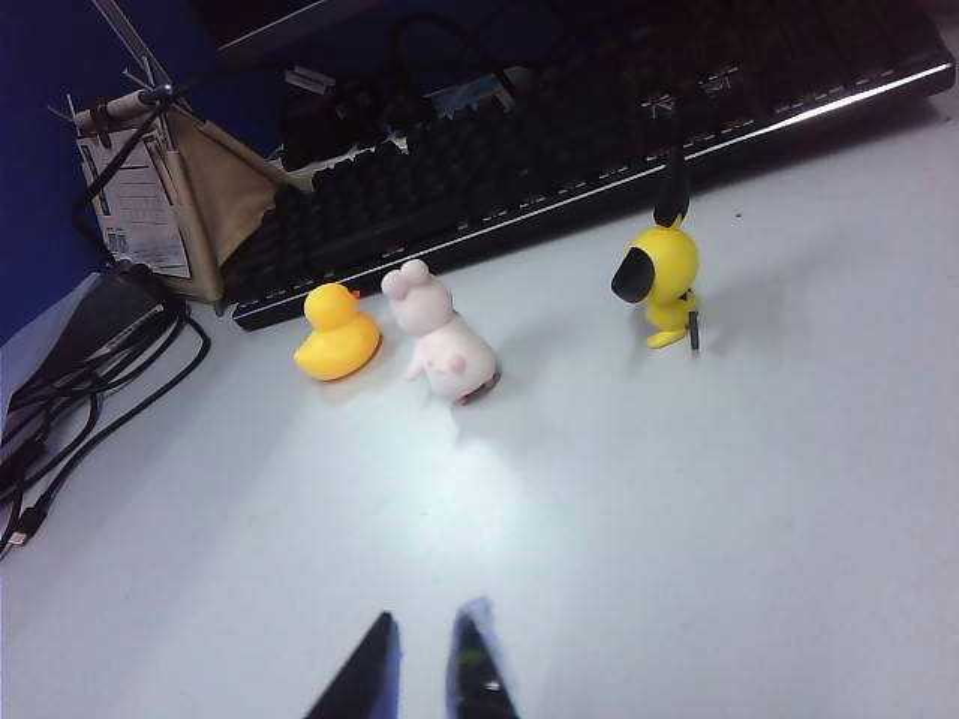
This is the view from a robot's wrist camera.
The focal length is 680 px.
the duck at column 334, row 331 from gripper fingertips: 11.6 inches
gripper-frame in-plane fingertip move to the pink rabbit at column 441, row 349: 0.6 inches to the left, 3.0 inches down
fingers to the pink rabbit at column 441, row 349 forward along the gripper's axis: 7.9 inches
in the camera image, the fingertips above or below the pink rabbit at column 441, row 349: below
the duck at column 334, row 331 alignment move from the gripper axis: 3.2 inches to the left, 4.0 inches down
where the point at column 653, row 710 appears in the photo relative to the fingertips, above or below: below
